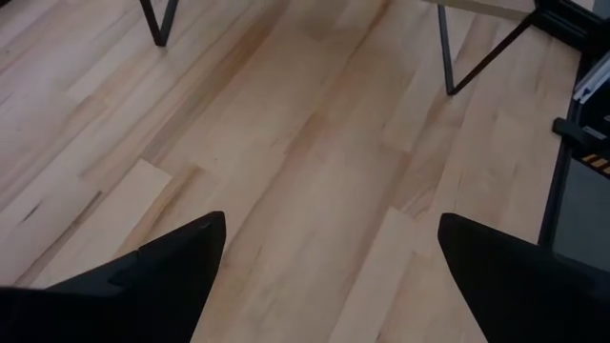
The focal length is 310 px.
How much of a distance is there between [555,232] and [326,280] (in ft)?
1.042

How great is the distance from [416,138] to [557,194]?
0.216m

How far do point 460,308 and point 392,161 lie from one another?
7.42 inches

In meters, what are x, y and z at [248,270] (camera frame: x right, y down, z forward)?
(-0.062, 0.101, 0.324)

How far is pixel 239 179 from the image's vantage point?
1.161ft

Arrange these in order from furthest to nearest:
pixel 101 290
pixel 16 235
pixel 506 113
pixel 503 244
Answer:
pixel 506 113 → pixel 16 235 → pixel 503 244 → pixel 101 290

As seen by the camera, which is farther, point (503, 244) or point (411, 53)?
point (411, 53)

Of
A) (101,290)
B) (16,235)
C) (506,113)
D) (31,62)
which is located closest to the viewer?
(101,290)

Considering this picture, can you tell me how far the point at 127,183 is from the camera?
330 mm

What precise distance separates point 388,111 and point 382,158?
0.233 ft

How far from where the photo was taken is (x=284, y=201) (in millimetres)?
355

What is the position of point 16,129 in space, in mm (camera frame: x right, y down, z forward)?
(-312, -49, 328)

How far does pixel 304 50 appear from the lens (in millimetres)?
429

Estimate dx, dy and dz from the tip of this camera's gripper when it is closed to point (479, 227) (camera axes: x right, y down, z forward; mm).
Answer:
(41, -3, -18)

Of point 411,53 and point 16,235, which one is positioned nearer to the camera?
point 16,235

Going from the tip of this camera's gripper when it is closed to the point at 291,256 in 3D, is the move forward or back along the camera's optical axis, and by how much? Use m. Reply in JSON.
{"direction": "forward", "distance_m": 0.227}

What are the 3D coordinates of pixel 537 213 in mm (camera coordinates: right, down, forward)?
(309, 53, 410)

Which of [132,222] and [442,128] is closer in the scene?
[132,222]

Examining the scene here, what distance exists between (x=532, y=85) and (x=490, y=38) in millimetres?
101

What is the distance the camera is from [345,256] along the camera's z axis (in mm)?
347

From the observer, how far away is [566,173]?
0.440 m

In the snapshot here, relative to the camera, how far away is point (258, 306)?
31.5 centimetres

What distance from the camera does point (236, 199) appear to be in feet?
1.135

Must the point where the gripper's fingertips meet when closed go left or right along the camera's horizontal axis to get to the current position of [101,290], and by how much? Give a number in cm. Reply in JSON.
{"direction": "left", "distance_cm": 4.7}

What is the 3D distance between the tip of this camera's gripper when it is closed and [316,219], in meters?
0.247

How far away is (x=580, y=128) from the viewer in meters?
0.473
